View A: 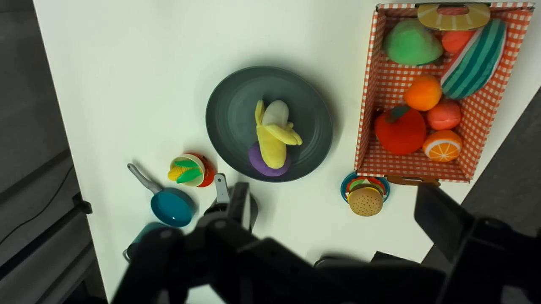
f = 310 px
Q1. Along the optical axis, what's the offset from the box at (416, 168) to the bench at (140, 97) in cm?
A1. 16.2 centimeters

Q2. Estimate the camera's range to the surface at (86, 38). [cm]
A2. 62.5 centimeters

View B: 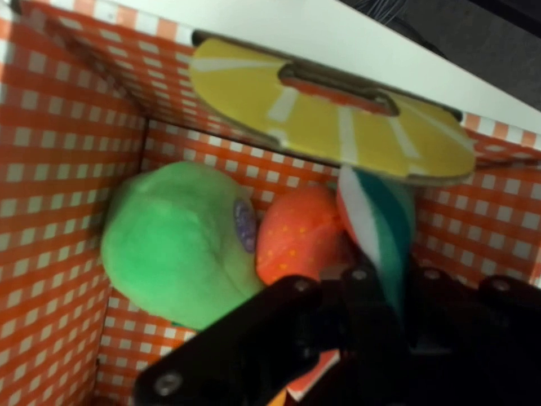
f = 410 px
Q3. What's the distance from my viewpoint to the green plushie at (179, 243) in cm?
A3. 15.7 centimeters

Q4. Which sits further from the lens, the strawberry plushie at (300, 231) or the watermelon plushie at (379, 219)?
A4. The strawberry plushie

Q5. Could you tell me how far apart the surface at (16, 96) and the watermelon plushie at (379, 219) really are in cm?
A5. 11.9 centimeters

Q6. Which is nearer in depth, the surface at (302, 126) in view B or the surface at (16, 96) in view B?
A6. The surface at (302, 126) in view B

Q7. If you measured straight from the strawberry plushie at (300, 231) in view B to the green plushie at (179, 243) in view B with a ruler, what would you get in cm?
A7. 5.1 centimeters

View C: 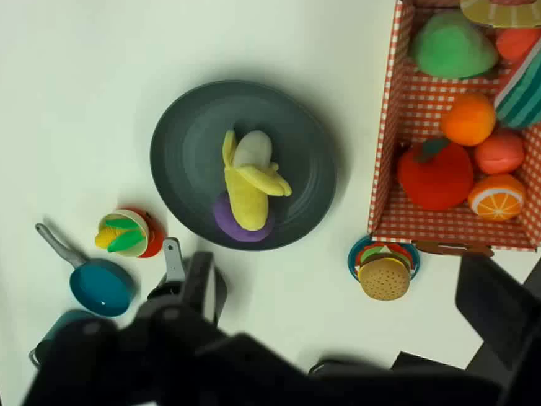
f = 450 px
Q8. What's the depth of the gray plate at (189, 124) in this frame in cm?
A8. 61.2 centimeters

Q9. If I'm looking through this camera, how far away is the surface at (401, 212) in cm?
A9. 55.3 centimeters

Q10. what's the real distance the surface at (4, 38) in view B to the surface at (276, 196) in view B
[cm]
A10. 13.6 centimeters

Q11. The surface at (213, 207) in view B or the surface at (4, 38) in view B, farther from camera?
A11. The surface at (213, 207) in view B

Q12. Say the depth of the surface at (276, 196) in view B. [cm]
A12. 22.1 centimeters

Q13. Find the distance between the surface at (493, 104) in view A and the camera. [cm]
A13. 43.0 centimeters

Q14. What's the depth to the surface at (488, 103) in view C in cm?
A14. 50.4 centimeters

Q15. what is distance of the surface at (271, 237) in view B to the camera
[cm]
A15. 18.1 centimeters

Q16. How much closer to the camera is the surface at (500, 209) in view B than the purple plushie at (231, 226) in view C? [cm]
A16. 46.0 centimeters

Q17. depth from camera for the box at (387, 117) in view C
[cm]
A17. 47.3 centimeters

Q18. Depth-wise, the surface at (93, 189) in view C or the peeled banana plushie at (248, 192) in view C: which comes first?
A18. The peeled banana plushie at (248, 192) in view C

